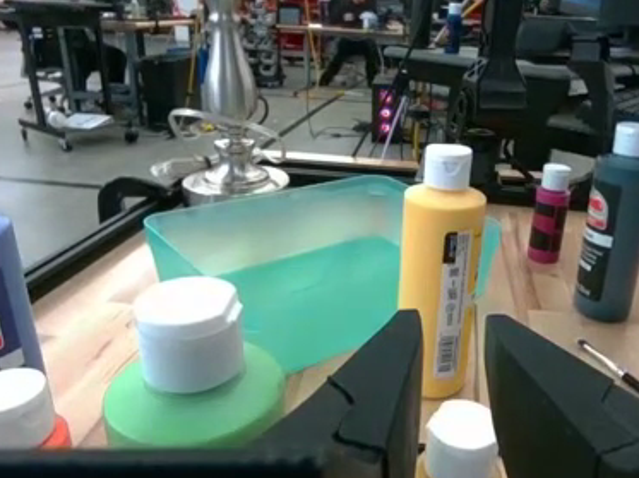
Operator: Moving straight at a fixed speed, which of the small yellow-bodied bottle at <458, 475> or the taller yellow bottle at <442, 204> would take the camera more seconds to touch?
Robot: the taller yellow bottle
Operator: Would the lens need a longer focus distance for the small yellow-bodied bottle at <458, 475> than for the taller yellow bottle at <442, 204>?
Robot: no
